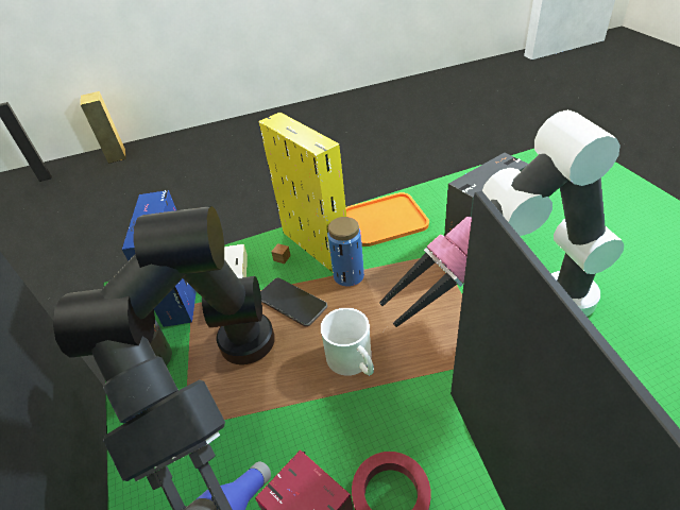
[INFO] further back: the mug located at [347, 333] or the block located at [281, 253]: The block.
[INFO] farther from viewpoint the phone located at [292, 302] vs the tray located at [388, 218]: The tray.
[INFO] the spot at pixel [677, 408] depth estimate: 30 inches.
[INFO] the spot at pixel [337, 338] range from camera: 35 inches.
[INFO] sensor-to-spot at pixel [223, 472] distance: 29 inches.
